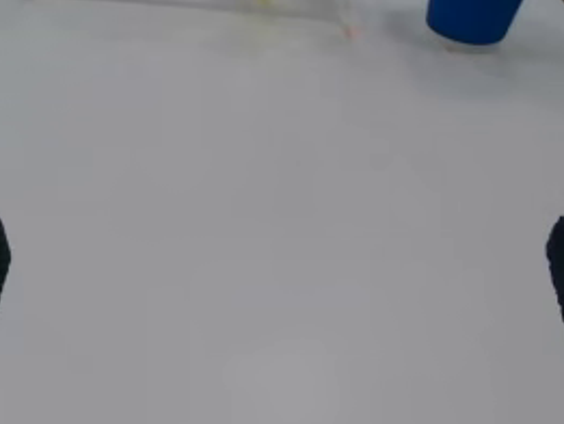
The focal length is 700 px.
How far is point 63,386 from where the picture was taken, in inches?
10.0

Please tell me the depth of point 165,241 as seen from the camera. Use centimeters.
32.4

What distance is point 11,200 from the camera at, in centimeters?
33.2

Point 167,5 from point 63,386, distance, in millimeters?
345

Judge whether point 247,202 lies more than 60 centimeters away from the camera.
No.

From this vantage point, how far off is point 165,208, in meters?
0.343

